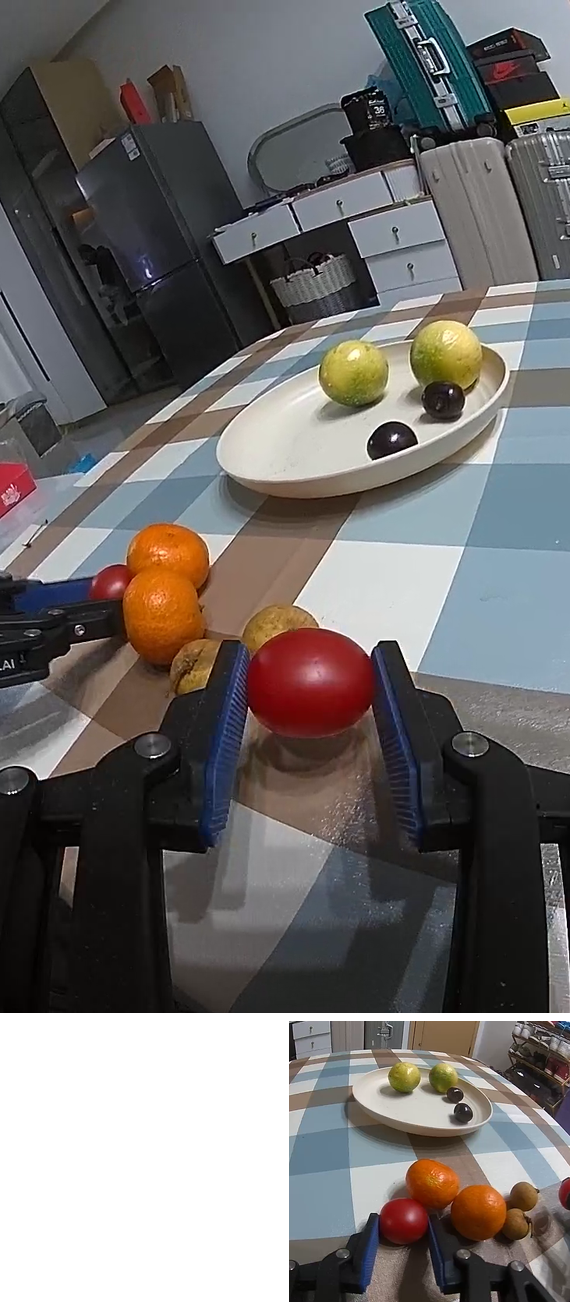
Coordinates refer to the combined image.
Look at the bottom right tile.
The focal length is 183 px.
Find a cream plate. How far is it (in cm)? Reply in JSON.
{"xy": [423, 1117], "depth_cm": 22.5}
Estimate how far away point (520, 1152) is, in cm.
20.9
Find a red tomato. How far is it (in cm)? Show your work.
Location: (404, 1219)
Opposite edges: (379, 1221), (428, 1221)
Size in pixels = 428 − 379 = 49 px
Real size ≈ 3.1 cm
Depth = focal length × real size / size in pixels = 183 × 3.1 / 49 = 11.6 cm
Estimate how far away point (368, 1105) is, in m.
0.224
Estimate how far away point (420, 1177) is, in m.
0.120
